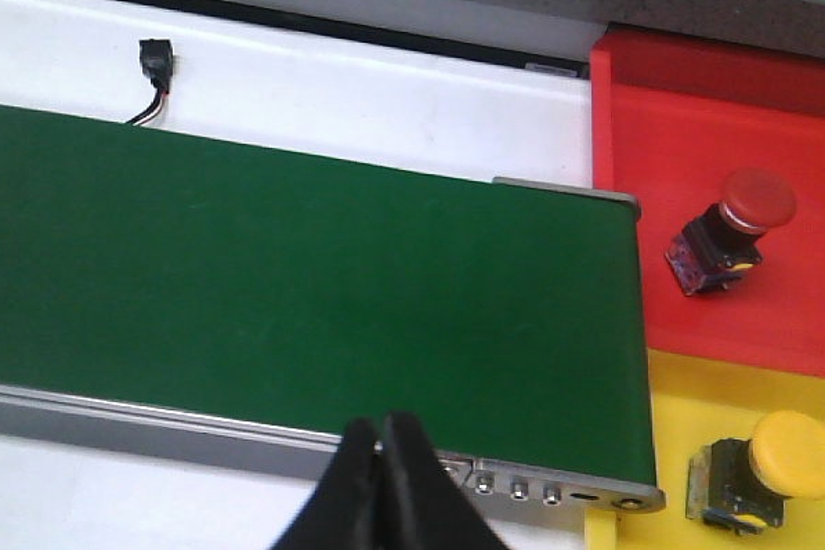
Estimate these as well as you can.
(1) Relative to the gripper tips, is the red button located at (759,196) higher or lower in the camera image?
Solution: higher
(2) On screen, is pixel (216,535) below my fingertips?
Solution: yes
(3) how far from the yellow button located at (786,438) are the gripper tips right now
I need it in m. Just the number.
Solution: 0.242
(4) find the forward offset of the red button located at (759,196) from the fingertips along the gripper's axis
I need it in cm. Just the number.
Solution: 25.3
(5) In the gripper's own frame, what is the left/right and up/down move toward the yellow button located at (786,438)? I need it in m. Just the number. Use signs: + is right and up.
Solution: [0.167, -0.091]
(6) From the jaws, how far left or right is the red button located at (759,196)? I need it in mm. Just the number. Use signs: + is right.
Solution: 193
